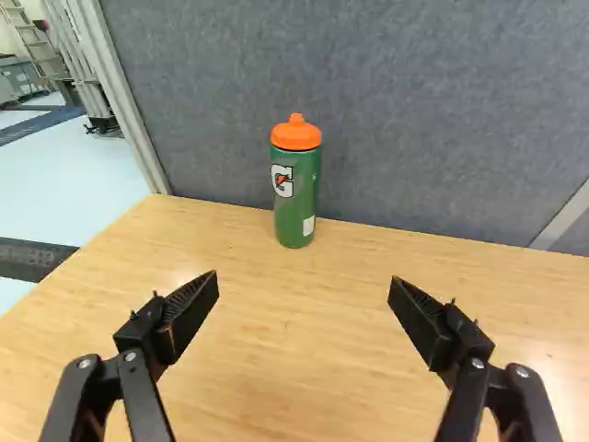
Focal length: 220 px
1. I need the actual distance from the green bottle near [295, 195] to the wooden table near [276, 341], not the on-screen one. A rough figure will do. Write numbers in words.
Eight inches.
2. What's the minimum gripper opening that fits around the green bottle near [295, 195]? A rough figure will do. Write numbers in words.
Three inches.
3. Okay, the green bottle near [295, 195] versus the wooden table near [276, 341]: which one's closer to the camera?
The wooden table.
4. Longest side of the green bottle near [295, 195] — how long? A rough figure will do. Write numbers in words.
Nine inches.
